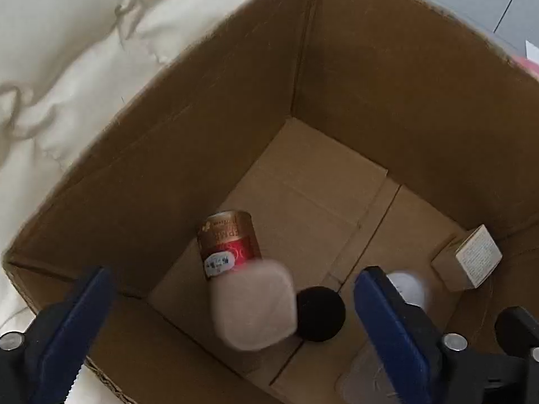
To crop this photo so the red can seen at column 228, row 244 is cut out but the black round puff seen at column 320, row 314 stays in, which side should be trimmed: right or left?
=> left
Sweeping your gaze down the frame from its upper edge, which would you notice first, the cream padded chair seen at column 21, row 68 or the red can seen at column 228, row 244?
=> the cream padded chair
To bring the red can seen at column 228, row 244 horizontally closer to the cream padded chair seen at column 21, row 68, is moving it rightward in the image the wrong way?
=> yes
In a left-to-right mirrored copy of this picture, which half holds the small white carton seen at column 465, row 258: right or left?
=> left
Which is nearer the left edge of the frame, the cream padded chair seen at column 21, row 68 or the black round puff seen at column 320, row 314?
=> the cream padded chair
